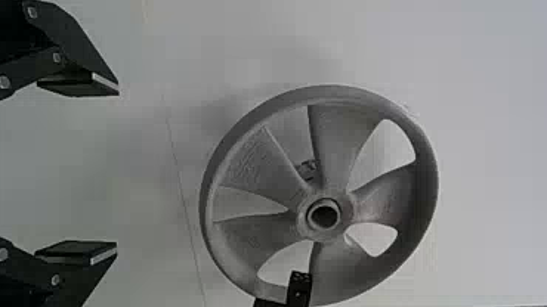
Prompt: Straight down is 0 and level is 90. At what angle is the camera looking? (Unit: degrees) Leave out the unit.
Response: 22

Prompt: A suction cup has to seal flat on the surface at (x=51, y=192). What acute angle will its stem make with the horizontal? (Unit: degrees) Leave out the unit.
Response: 90

